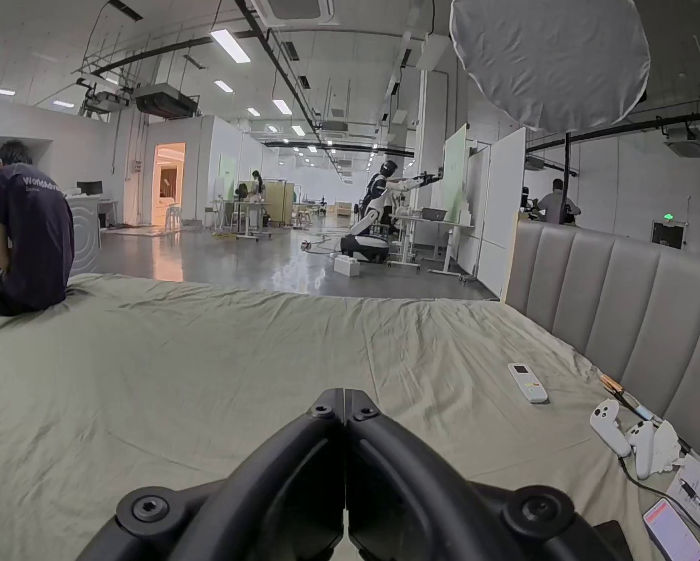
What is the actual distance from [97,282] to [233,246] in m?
3.98

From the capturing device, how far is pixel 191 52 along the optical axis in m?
4.59

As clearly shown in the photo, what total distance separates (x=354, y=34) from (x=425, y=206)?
4317 millimetres

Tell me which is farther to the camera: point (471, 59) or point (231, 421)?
point (471, 59)

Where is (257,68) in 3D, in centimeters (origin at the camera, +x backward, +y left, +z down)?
(-535.0, 224.7, -513.9)

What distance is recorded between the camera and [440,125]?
533.0 centimetres

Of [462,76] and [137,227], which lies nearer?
[462,76]

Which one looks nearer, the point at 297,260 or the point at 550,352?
the point at 550,352

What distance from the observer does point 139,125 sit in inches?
207.78

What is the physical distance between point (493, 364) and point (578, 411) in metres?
0.24

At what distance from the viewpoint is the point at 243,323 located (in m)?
0.73

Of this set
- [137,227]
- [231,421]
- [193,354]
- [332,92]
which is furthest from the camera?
[332,92]

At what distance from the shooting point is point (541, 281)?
827 mm

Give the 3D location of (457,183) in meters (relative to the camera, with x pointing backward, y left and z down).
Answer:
(-3.761, -1.565, -1.395)

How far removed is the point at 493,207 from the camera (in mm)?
2992

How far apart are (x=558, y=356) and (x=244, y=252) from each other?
4.38m

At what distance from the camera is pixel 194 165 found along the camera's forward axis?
5.98m

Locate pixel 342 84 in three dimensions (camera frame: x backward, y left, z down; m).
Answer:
(-6.197, 0.196, -5.075)

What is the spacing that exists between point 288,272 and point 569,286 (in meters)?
3.00

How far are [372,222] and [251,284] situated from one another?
83.88 inches

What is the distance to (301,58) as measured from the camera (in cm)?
552.2

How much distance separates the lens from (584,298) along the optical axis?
617 millimetres

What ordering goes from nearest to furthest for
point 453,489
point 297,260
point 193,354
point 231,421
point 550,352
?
point 453,489 < point 231,421 < point 193,354 < point 550,352 < point 297,260
